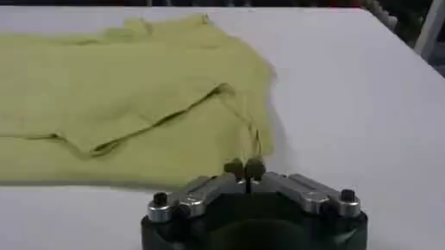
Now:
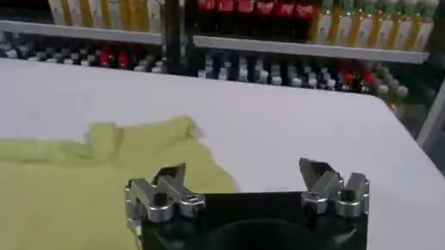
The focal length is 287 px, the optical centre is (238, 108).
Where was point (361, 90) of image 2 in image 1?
hidden
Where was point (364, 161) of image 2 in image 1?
[351, 57]
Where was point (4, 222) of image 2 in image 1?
[15, 121]
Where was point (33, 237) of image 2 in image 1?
[44, 129]
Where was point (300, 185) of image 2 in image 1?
[290, 78]
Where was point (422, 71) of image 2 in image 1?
out of view
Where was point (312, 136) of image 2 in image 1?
[301, 43]
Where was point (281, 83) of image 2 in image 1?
hidden
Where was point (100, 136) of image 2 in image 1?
[94, 56]
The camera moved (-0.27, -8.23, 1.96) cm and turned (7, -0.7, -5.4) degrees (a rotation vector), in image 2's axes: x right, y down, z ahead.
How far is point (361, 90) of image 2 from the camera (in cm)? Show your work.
In image 1: hidden, so can't triangulate
Depth ≈ 114.2 cm
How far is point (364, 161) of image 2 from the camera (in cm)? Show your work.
In image 1: (351, 57)
Lens distortion: small
Without the rotation = (351, 57) rotated by (-7, 0.7, 5.4) degrees = (356, 103)
Parallax in y = 103 - 161 = -58 px
Pixels from centre = 103 - 108 = -5 px
Depth = (focal length · move down - pixels from centre · move ahead) / parallax = (287 · (-8.23) - (-5) · 1.96) / (-58) = (-2362.01 - (-9.8)) / (-58) = -2352.21 / (-58) = 40.6 cm
